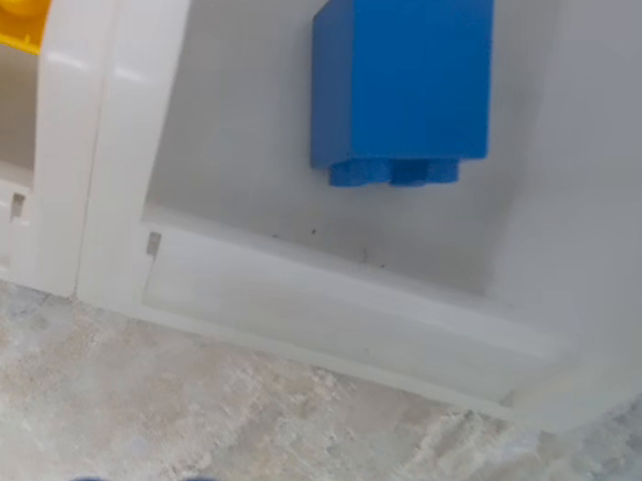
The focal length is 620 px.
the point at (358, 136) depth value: 5.8 in
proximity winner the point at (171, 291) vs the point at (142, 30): the point at (142, 30)
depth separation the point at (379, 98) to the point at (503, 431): 2.0 in
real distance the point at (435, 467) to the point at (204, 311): 3.6 in
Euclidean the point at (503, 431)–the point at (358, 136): 3.9 in
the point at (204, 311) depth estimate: 5.4 in
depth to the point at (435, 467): 7.6 in
